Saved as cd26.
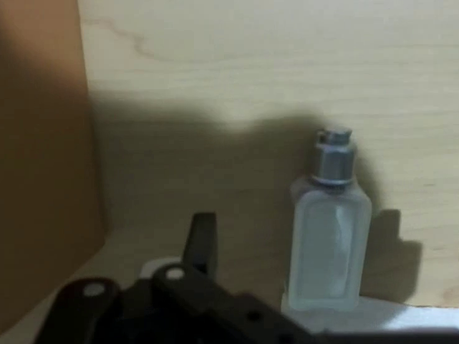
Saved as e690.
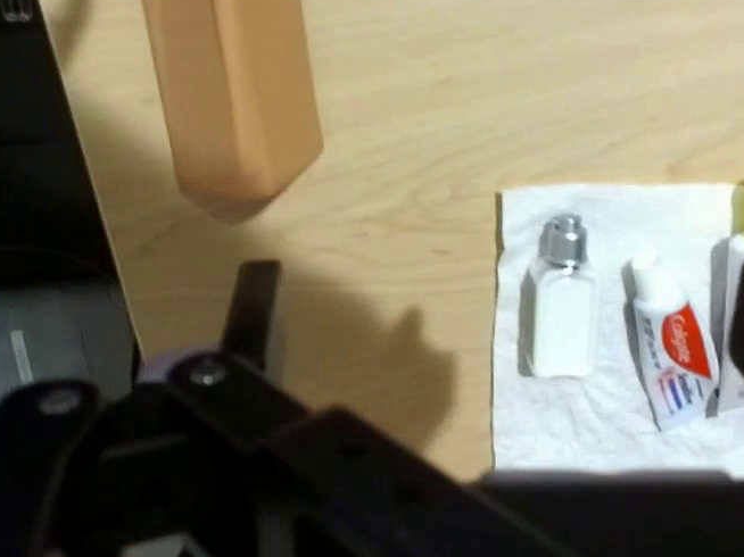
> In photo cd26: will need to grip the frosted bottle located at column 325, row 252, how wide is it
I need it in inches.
1.2
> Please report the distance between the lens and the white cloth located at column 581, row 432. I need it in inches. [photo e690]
17.4
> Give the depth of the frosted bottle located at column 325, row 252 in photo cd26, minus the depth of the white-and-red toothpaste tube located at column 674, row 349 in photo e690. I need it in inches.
-8.8
